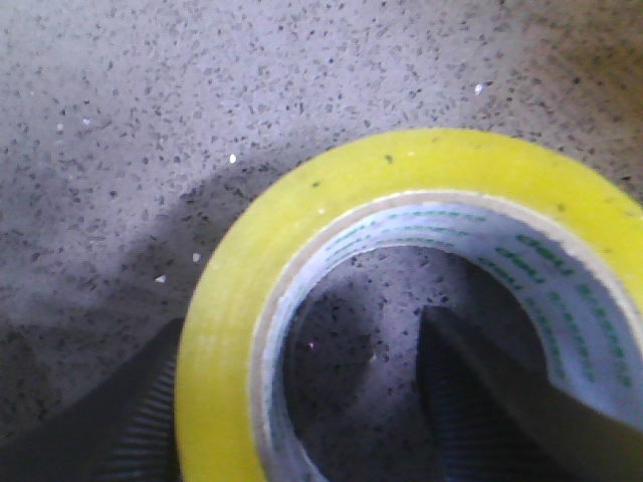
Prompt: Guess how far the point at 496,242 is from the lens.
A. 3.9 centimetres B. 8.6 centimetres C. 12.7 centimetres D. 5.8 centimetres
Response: C. 12.7 centimetres

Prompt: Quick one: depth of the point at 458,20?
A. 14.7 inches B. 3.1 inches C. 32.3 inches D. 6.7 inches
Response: D. 6.7 inches

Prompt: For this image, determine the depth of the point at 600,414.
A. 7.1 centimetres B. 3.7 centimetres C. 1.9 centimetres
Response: A. 7.1 centimetres

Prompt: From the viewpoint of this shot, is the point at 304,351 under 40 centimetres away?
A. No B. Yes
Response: B. Yes

